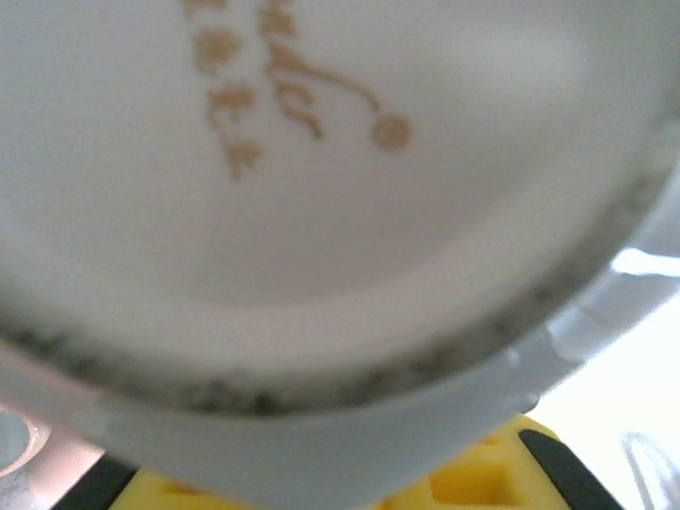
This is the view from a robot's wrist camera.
- Which is at a greater distance from the camera, the point at (x=507, y=447) or the point at (x=661, y=422)?
= point at (x=661, y=422)
- Let me know the depth of the point at (x=72, y=460). I need it in centimeters. Digits only.
= 38.2
- Give an estimate of the distance between the point at (x=32, y=451) and the point at (x=507, y=447). I need it in centimeters. Digits only.
= 49.7
- Distance between the point at (x=499, y=441) and the point at (x=72, y=460) please
I need it in centimeters. Digits only.
= 45.1
- Is the point at (x=499, y=441) less than 3.8cm from the camera?
= no
- How far from the point at (x=661, y=422) is the point at (x=544, y=411), in centimeters? Digits only.
= 13.4
